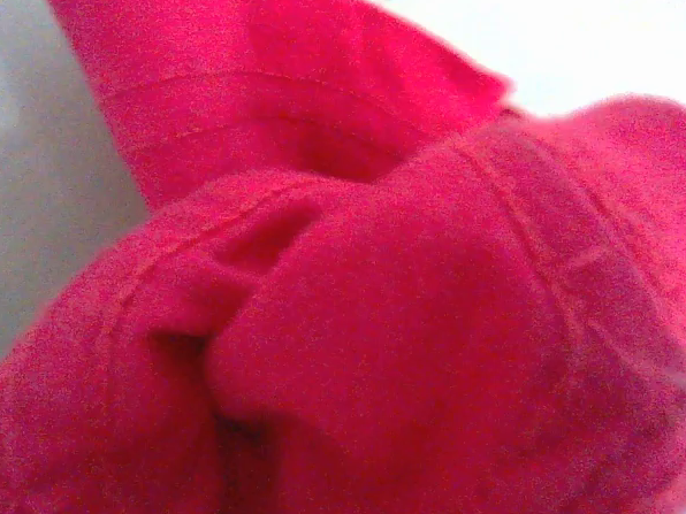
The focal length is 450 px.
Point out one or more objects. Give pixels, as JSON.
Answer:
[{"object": "red fabric", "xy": [421, 330]}]

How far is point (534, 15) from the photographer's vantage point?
6.96 inches

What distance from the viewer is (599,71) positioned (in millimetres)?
240

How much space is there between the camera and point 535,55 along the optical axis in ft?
0.607

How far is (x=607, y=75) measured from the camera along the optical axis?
0.249 metres

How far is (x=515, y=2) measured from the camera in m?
0.164

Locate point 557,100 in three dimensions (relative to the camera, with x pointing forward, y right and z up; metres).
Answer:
(0.212, 0.101, 0.074)

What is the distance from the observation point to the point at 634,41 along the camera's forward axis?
0.268m

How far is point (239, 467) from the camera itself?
0.225 ft

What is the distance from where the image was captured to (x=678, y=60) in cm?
35.0

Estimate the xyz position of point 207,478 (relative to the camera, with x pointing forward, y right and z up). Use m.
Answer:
(0.064, -0.019, -0.032)
